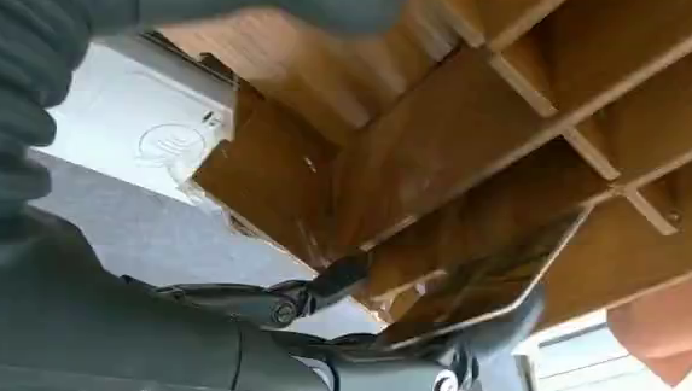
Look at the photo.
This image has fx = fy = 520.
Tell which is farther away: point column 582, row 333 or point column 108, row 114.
Point column 582, row 333
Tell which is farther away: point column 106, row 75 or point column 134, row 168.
Point column 134, row 168
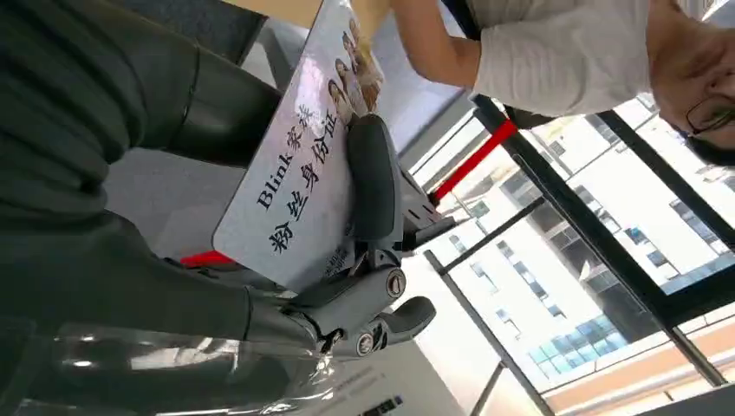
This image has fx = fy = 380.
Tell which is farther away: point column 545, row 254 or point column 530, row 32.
Point column 545, row 254
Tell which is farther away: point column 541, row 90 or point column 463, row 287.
Point column 463, row 287
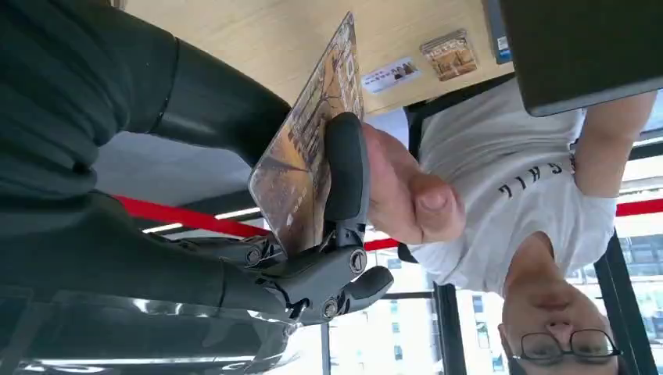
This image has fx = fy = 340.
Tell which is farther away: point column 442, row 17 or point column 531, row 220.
Point column 531, row 220
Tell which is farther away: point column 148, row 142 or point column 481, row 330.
Point column 481, row 330
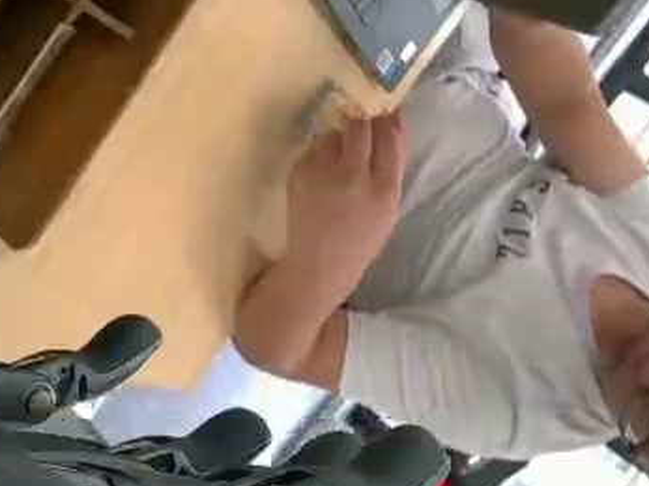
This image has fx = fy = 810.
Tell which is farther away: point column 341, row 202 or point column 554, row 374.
Point column 554, row 374
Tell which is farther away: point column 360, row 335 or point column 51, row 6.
Point column 360, row 335
